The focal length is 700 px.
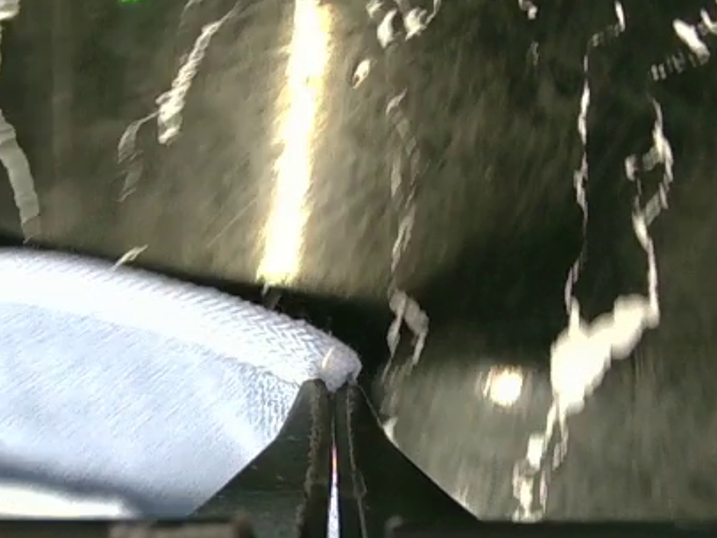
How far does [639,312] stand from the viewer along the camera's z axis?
0.133 m

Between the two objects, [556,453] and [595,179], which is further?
[556,453]

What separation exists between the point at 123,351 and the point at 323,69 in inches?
3.57

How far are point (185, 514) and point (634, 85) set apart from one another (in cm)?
15.9

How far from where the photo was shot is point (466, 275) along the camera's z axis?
0.464 ft

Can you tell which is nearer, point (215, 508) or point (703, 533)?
point (703, 533)

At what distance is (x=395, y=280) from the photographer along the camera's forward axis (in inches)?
5.80

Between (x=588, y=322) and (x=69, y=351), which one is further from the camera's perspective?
(x=69, y=351)

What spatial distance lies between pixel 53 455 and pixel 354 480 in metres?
0.145

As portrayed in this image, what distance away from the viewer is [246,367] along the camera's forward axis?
16.2cm

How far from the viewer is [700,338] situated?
0.429ft

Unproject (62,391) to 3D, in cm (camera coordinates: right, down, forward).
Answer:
(-8.3, 3.4, 19.0)

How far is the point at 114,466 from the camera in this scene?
19.6 centimetres

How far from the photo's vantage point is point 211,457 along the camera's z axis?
18.2 cm

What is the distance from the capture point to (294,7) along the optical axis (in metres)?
0.132

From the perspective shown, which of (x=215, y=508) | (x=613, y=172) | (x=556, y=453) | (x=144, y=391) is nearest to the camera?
(x=215, y=508)

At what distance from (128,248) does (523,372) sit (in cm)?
9.7

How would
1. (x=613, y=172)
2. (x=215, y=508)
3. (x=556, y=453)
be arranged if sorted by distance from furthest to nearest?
(x=556, y=453) > (x=613, y=172) > (x=215, y=508)

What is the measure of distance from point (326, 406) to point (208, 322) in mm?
43

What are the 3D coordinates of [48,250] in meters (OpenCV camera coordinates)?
(-0.080, -0.005, 0.176)

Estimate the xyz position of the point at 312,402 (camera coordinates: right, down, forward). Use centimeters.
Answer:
(-0.9, 2.5, 12.8)

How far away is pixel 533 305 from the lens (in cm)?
13.9

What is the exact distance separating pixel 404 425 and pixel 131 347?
72 mm
